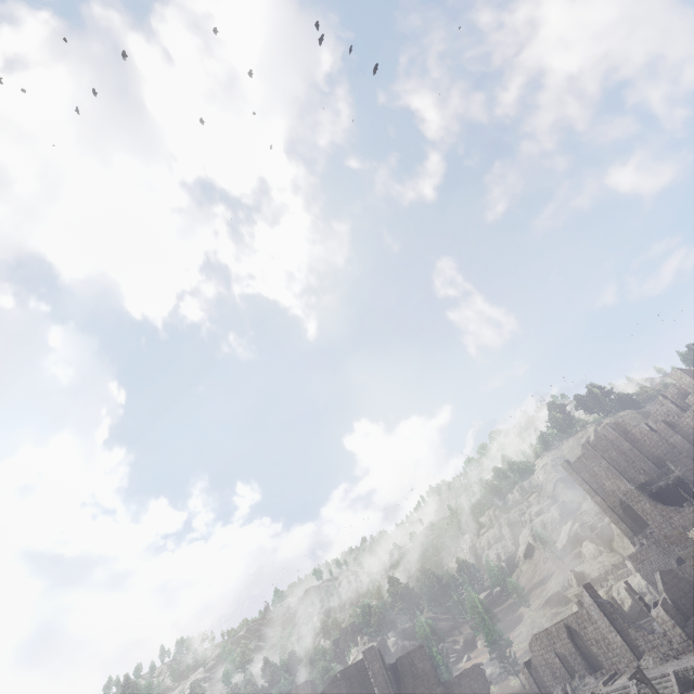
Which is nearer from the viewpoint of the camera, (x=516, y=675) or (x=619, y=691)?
(x=619, y=691)

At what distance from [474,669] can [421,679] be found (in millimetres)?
7086

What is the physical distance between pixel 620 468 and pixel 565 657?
25.0m

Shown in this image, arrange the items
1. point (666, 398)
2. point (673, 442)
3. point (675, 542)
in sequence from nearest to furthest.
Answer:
point (675, 542) → point (673, 442) → point (666, 398)

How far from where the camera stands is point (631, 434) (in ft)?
155

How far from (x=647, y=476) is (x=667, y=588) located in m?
19.3

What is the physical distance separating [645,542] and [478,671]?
27.0 meters

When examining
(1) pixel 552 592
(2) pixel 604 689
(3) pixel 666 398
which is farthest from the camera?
(1) pixel 552 592

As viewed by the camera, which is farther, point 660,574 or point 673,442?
point 673,442

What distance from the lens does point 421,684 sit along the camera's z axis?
147 feet

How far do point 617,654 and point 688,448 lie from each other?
24.9m

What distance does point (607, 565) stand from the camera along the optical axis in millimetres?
65500

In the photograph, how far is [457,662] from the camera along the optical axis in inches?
3034

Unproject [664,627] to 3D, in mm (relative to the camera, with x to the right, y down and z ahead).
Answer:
(25994, 22972, 28438)

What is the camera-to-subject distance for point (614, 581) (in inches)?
2266

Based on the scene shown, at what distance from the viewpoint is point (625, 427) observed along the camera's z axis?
47750 mm

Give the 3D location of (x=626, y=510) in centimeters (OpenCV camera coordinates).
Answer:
(3888, 2272, 4831)

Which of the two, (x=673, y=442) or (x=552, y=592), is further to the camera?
(x=552, y=592)

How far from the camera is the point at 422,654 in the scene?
1836 inches

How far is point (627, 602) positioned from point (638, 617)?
9498mm

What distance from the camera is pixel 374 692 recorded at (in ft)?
138

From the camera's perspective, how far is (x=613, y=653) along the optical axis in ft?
105

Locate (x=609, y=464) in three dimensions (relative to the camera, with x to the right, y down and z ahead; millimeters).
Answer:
(37275, 16678, 49188)
